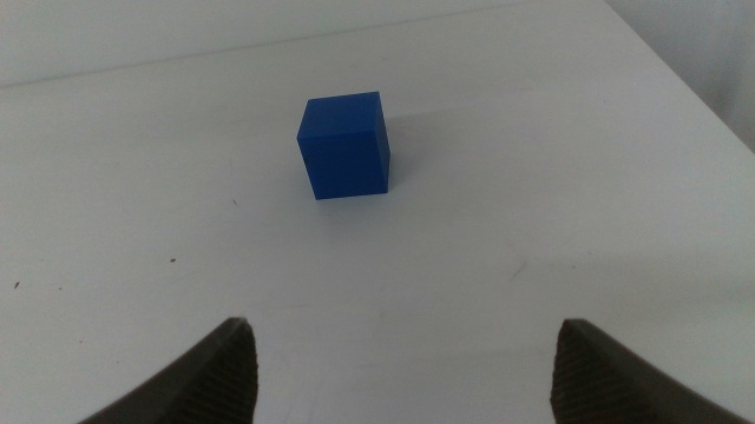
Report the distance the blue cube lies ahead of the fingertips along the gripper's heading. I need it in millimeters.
228 millimetres
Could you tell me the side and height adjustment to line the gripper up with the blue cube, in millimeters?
left by 28 millimetres; up by 3 millimetres
